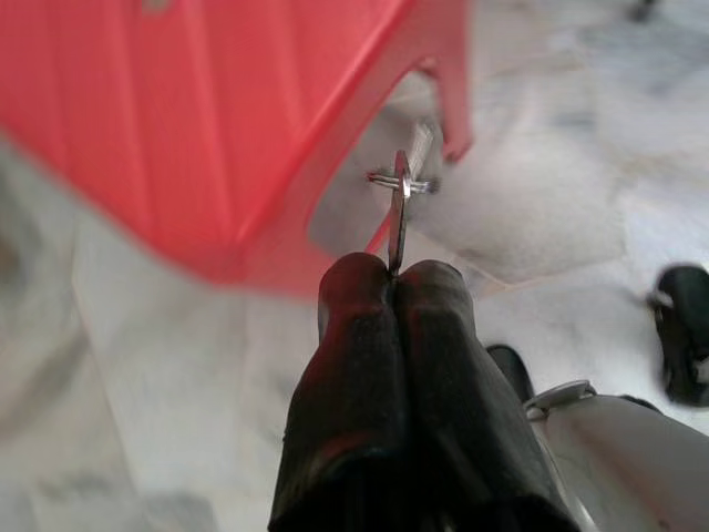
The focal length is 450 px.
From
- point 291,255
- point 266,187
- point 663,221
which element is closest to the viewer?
point 266,187

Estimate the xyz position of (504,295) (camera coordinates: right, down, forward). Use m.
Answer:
(0.214, 0.047, 0.651)

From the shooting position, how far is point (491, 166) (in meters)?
0.655

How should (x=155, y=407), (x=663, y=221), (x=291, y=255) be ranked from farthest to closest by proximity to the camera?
1. (x=155, y=407)
2. (x=663, y=221)
3. (x=291, y=255)

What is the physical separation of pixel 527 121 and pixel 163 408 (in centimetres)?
73.3

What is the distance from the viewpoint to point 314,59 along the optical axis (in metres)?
0.248

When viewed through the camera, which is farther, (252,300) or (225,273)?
(252,300)

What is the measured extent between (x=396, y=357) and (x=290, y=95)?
0.719ft

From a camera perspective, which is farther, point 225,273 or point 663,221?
point 663,221

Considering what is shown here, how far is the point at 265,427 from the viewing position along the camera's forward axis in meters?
0.708

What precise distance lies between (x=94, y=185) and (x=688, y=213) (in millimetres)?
710

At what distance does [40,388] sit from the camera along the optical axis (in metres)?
0.809

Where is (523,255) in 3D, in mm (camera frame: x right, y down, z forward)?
(240, -11, 648)

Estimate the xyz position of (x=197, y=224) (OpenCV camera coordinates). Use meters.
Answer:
(-0.093, -0.022, 0.260)

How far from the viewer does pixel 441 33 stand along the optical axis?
12.18 inches

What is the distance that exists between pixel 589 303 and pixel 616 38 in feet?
1.233

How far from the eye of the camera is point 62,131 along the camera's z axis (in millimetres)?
274

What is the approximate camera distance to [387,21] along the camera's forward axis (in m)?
0.245

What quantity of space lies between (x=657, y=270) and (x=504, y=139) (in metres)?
0.283

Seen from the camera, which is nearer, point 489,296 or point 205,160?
point 205,160

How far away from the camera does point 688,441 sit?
0.789ft

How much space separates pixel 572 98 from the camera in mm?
638

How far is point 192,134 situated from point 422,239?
1.492ft
